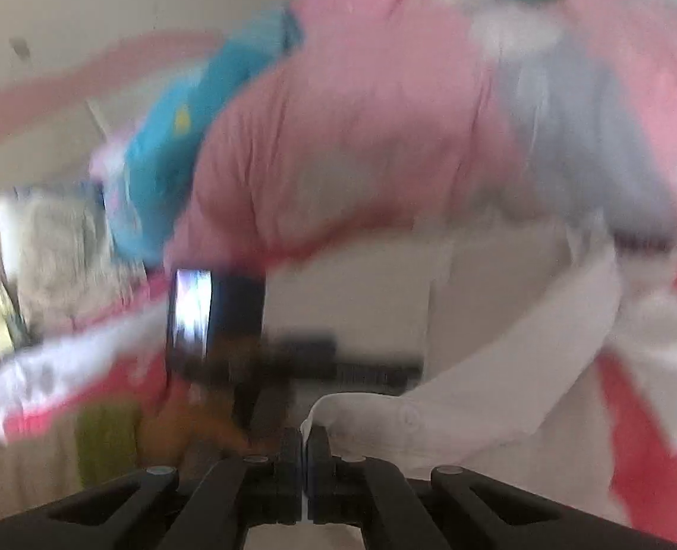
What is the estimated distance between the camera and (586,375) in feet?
0.888

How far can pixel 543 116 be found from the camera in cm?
35.6

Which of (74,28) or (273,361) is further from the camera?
(74,28)

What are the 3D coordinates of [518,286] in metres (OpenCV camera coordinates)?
(0.178, 0.008, 0.411)

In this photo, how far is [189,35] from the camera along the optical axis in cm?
148.4

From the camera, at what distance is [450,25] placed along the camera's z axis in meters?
0.400

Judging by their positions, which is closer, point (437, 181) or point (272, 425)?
point (272, 425)

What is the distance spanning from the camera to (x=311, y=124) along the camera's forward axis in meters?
0.465

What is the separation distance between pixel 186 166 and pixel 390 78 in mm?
269

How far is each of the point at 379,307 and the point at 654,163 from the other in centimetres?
30.7

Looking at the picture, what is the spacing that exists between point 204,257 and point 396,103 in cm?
32.7

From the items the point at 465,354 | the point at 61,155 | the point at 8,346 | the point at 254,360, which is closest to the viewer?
the point at 254,360

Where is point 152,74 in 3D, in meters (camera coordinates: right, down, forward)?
(-0.627, -0.724, 1.330)

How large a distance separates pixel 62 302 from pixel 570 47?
2.588 ft

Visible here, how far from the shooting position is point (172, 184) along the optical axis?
1.698 ft

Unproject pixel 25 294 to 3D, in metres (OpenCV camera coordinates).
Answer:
(-0.526, 0.018, 0.607)

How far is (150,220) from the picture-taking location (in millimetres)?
539

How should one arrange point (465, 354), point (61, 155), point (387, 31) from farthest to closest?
point (61, 155) → point (387, 31) → point (465, 354)

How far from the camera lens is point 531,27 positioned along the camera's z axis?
0.371 metres

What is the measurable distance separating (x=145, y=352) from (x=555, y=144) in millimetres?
511

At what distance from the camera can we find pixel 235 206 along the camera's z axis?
549 millimetres

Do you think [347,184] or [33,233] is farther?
[33,233]

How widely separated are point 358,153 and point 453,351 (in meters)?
0.234
